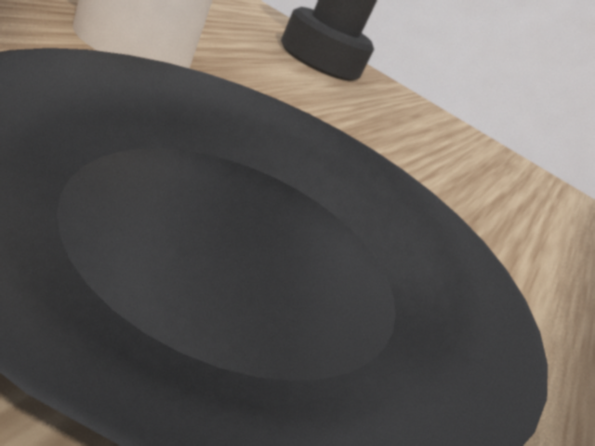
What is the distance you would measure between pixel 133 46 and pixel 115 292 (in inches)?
7.71

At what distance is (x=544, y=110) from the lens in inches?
97.01

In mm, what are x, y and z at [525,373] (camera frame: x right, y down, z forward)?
(74, 49, 182)

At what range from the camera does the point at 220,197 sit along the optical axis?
0.760 ft

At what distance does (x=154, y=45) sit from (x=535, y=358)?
0.25 m

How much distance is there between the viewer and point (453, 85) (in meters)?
2.48

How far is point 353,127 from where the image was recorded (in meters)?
0.40

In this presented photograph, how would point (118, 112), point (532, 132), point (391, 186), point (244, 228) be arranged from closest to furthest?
point (244, 228) < point (118, 112) < point (391, 186) < point (532, 132)

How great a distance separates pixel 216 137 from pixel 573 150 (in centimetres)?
260.1

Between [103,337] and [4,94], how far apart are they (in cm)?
10.9

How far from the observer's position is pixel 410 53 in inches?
96.55

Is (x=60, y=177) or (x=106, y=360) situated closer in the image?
(x=106, y=360)

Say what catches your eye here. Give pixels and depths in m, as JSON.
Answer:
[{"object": "plate", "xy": [241, 271], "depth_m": 0.196}]

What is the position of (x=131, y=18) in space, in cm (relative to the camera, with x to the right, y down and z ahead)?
(-9.0, -11.1, 30.6)

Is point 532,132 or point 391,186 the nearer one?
point 391,186

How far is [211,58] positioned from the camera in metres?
0.39

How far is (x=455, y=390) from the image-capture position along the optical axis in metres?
0.17

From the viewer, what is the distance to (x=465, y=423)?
0.16 m
